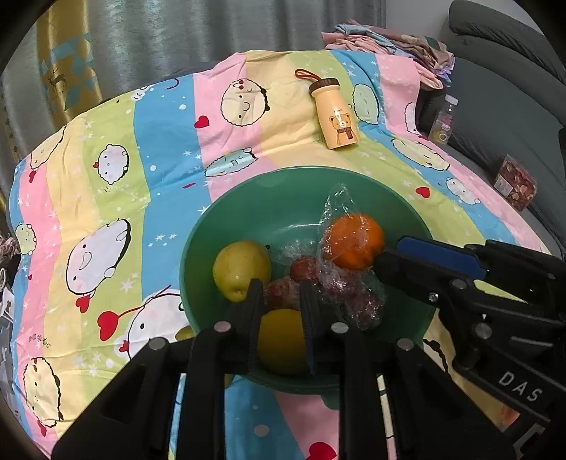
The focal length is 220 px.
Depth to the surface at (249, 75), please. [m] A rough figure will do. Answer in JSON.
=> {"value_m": 0.32}
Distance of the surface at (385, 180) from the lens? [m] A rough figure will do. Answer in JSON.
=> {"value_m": 0.32}
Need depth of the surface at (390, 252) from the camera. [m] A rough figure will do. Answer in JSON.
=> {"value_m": 0.10}
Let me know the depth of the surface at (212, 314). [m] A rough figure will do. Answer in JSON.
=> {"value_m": 0.16}
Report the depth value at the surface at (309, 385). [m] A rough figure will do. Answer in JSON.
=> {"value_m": 0.10}
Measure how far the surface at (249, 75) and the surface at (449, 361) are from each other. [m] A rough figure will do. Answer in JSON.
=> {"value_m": 0.51}
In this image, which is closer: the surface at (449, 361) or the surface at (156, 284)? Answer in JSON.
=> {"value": "surface at (449, 361)"}
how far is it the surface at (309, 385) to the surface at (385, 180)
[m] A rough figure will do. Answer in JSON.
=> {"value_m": 0.32}
